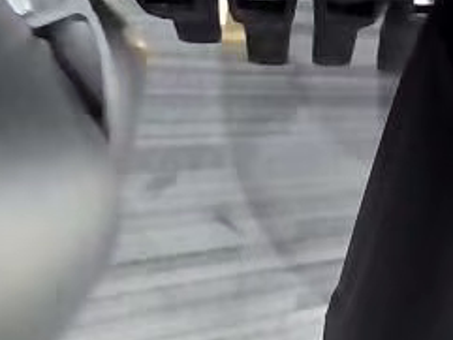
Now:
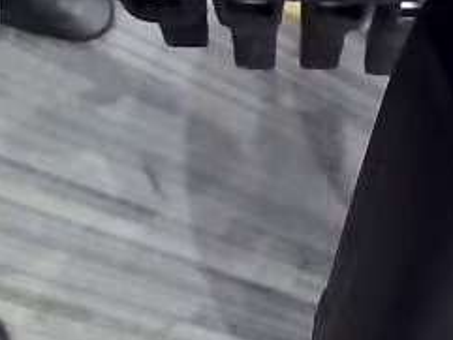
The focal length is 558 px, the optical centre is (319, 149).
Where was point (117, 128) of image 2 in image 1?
[198, 186]
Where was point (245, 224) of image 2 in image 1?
[321, 212]
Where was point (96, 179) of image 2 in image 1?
[199, 231]
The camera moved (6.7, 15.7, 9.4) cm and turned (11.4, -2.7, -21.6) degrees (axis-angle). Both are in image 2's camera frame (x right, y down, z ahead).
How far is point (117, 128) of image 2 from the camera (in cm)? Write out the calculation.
In image 1: (198, 186)
Lens distortion: small
Corrected for the turn = (198, 186) rotated by (-11.4, 2.7, 21.6) degrees = (196, 253)
Shift in y = 253 - 128 = 125 px
Pixels from centre = 253 - 149 = 104 px
Depth = (focal length · move down - pixels from centre · move ahead) / shift = (558 · 15.7 - 104 · 9.4) / 125 = (8760.6 - 977.6) / 125 = 7783 / 125 = 62.3 cm
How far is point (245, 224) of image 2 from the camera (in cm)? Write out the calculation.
In image 1: (321, 212)
Lens distortion: small
Corrected for the turn = (321, 212) rotated by (-11.4, 2.7, 21.6) degrees = (302, 327)
Shift in y = 327 - 224 = 103 px
Pixels from centre = 327 - 149 = 178 px
Depth = (focal length · move down - pixels from centre · move ahead) / shift = (558 · 15.7 - 178 · 9.4) / 103 = (8760.6 - 1673.2) / 103 = 7087.4 / 103 = 68.8 cm
